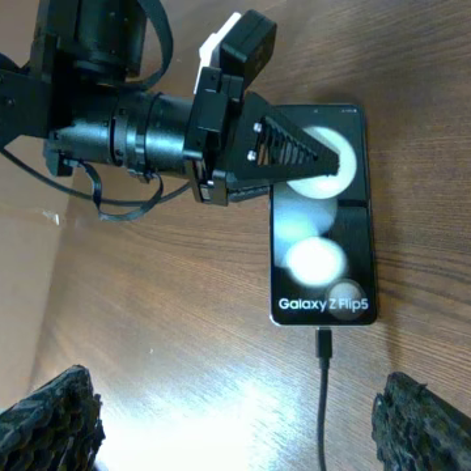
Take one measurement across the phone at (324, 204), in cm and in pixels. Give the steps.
True size ≈ 16.3 cm
Endpoints: (324, 105), (324, 325)
Apparent size = 325 − 105 = 220 px
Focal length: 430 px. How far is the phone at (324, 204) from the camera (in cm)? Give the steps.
Depth = focal length × true size / apparent size = 430 × 16.3 / 220 = 31.9 cm
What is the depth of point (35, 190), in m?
0.870
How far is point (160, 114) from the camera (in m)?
0.285
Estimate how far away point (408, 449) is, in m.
0.080
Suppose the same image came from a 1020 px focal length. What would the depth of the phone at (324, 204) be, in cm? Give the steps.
Depth = focal length × true size / apparent size = 1020 × 16.3 / 220 = 75.6 cm
